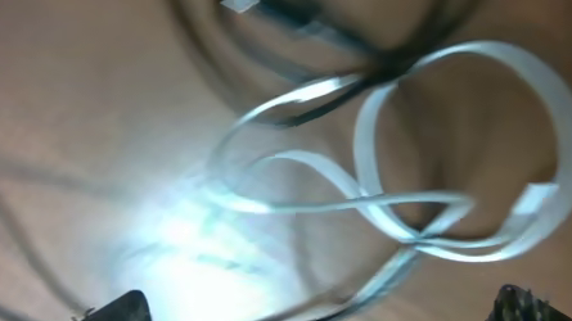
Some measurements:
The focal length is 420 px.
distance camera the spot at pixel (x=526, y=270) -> 8.0 inches.
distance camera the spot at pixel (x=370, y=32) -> 8.2 inches.
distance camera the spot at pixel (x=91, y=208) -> 9.5 inches.
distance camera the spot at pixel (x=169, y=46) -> 8.9 inches.
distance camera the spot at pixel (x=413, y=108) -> 8.2 inches.
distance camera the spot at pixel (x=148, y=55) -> 9.0 inches.
